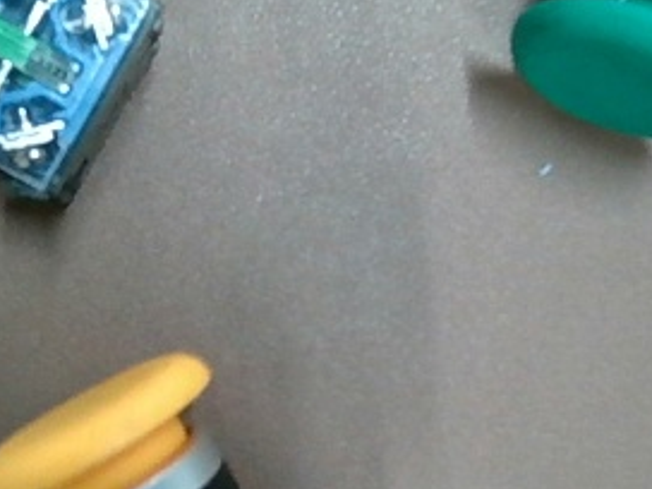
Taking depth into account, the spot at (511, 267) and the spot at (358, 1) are 2.2 inches apart.
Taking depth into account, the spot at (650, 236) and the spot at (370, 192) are 2.1 inches apart.
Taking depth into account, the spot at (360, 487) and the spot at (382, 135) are 2.5 inches apart.
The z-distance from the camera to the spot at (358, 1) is 6.6 inches.
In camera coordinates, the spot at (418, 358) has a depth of 6.6 inches.
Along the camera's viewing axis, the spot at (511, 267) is 6.7 inches out.
